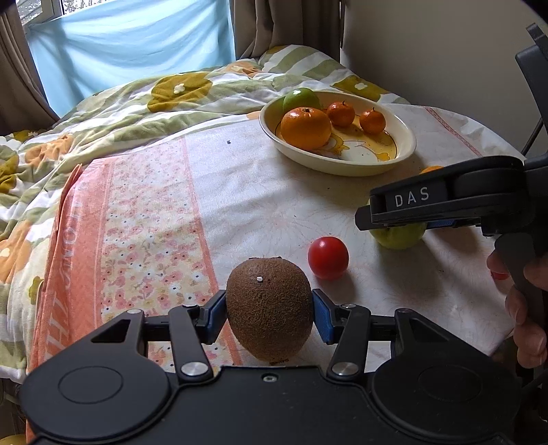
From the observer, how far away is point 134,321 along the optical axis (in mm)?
84

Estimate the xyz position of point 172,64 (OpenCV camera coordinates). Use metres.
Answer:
(-0.563, -0.994, 1.139)

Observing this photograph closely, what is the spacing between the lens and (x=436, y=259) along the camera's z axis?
20.4cm

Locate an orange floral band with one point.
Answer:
(147,226)

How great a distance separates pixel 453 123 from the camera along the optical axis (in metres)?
0.37

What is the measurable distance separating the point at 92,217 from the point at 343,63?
155.5 centimetres

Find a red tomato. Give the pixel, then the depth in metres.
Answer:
(328, 252), 0.185 metres

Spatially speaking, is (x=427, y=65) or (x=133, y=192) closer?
(x=133, y=192)

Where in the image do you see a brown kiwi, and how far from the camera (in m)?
[270,310], 0.119 m

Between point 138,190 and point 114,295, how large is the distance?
0.443ft

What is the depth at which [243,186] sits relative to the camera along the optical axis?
26.5cm

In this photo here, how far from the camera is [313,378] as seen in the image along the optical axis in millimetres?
59

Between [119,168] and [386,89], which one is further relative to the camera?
[386,89]

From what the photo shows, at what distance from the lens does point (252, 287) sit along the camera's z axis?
0.408 ft

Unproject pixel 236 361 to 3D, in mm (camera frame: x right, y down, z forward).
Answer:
(-24, 86, 161)

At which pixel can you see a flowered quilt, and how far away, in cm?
(103, 112), 81.7 cm

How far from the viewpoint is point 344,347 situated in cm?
7.3

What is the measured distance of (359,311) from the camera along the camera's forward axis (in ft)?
0.32

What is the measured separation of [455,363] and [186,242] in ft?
0.71

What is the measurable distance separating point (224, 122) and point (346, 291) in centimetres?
63.1

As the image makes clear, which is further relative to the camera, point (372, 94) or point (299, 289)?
point (372, 94)
